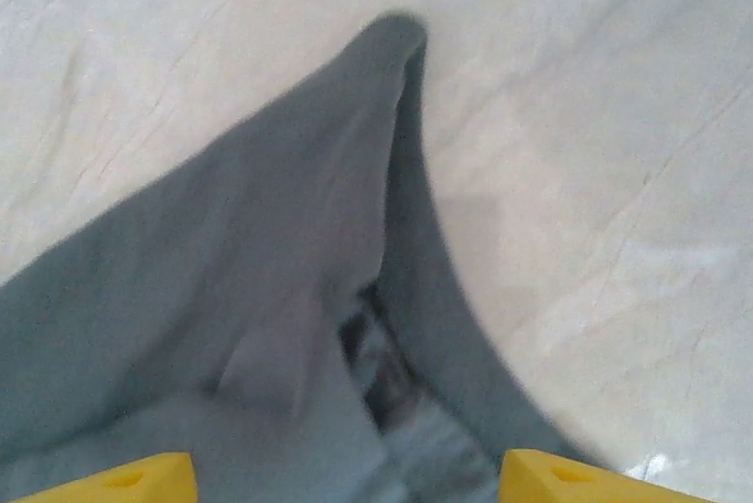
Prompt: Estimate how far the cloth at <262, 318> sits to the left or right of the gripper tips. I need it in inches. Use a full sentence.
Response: The arm's lateral step to align the jaws with the cloth at <262, 318> is 1.1 in to the left.

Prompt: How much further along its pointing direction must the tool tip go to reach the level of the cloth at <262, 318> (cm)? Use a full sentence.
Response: In the gripper's forward direction, the gap from the tips to the cloth at <262, 318> measures 8.9 cm.

